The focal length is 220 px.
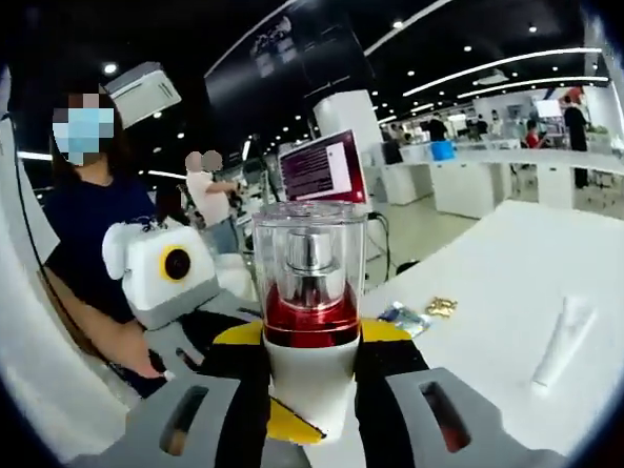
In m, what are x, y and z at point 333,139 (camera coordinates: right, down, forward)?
(0.063, -0.283, 0.623)

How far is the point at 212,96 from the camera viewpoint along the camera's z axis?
0.686 m

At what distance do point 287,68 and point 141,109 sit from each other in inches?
102.26

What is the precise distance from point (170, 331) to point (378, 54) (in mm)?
4323

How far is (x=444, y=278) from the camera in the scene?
50.1cm

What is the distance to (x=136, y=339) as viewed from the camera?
13.0cm

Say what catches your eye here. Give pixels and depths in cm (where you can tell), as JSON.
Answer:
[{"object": "gold wrapper", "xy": [440, 306], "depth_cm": 41.8}, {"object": "foil packet", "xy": [403, 316], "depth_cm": 44.0}, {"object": "table", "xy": [500, 283]}, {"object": "white tube", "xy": [563, 343]}, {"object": "bottle", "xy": [310, 303], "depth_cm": 7.8}]

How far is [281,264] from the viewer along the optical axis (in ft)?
0.252

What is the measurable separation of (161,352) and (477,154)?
3569mm

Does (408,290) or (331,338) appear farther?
(408,290)

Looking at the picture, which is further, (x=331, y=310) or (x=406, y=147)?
(x=406, y=147)

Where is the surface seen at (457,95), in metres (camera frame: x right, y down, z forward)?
(3.728, -3.507, 3.949)

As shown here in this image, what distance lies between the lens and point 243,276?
1.620 m

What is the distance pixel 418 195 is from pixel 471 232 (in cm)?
327.5

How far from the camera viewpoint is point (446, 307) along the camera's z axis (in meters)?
0.407

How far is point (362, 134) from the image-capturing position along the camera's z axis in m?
4.222

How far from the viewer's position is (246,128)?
680 millimetres

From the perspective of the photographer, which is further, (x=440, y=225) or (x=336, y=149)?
(x=440, y=225)
